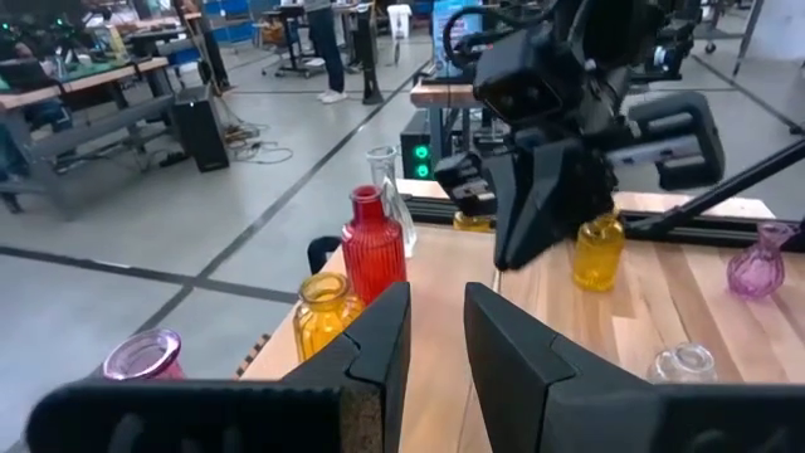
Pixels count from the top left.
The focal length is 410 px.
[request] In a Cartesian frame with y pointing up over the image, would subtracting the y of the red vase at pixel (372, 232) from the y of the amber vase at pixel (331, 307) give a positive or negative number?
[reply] negative
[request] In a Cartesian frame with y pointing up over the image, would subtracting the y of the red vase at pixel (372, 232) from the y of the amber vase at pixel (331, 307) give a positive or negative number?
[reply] negative
